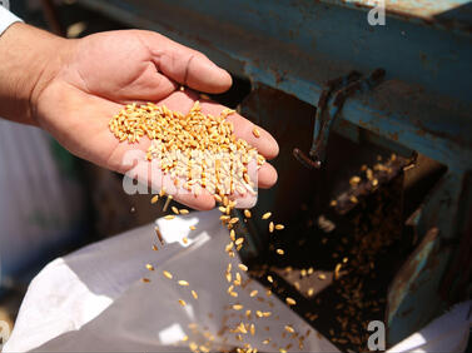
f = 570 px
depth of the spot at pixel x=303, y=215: 50.9 centimeters
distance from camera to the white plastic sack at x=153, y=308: 50.4 centimeters
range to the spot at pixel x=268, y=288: 49.4 centimeters
